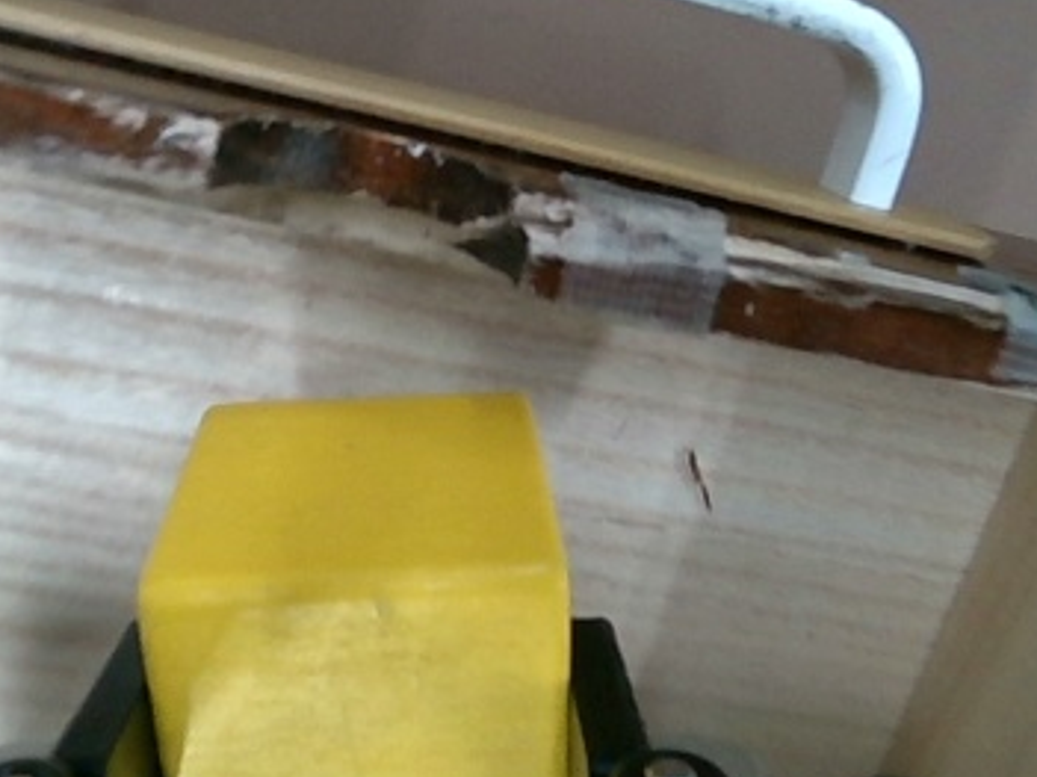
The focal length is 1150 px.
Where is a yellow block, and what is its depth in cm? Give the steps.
Pixel: (356, 577)
Edges: (148, 661), (564, 643)
Apparent size = sqrt((564 - 148)^2 + (661 - 643)^2) = 416 px
Actual size: about 4.7 cm
Depth = focal length * actual size / apparent size = 1150 * 4.7 / 416 = 13.0 cm
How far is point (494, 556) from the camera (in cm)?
13.0
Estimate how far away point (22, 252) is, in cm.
19.0
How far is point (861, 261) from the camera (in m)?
0.15
